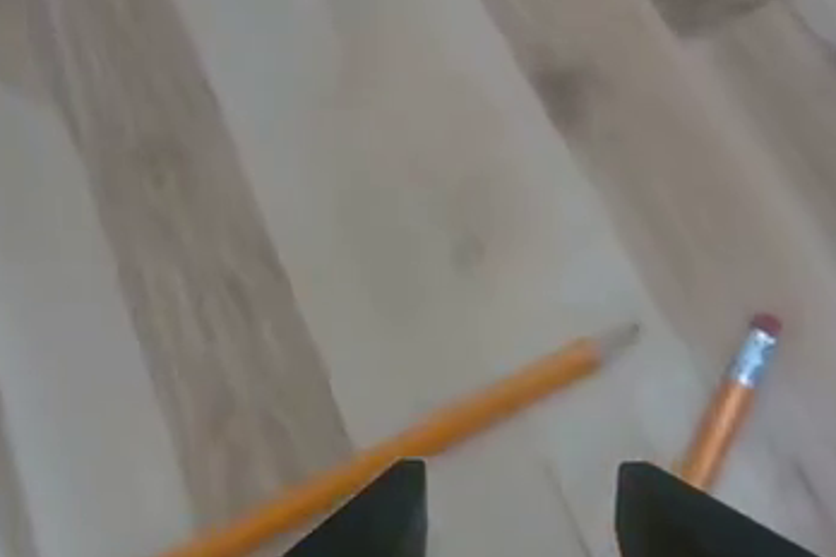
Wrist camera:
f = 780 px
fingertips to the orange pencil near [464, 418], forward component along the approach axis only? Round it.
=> About 3 in along the axis.
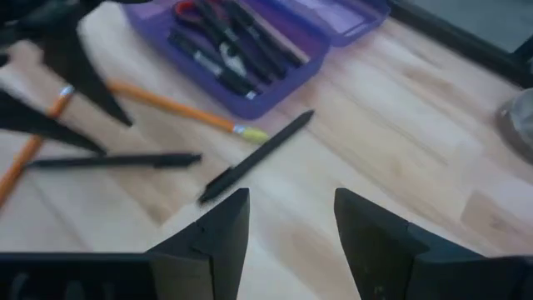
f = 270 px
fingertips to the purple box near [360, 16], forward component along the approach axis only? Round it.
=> About 13 in along the axis.
